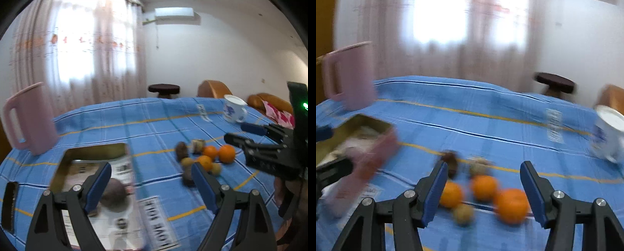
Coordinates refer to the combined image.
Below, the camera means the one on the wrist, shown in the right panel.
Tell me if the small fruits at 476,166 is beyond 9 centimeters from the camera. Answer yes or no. yes
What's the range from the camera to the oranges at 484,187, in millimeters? Its depth is about 182 millimeters.
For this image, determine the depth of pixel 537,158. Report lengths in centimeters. It's 25.9 centimeters away.
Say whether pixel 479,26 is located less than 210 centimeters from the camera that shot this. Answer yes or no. yes
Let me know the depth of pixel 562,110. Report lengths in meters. Looks like 0.341 meters.
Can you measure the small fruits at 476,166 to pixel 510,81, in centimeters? I'd say 199.4 centimeters.
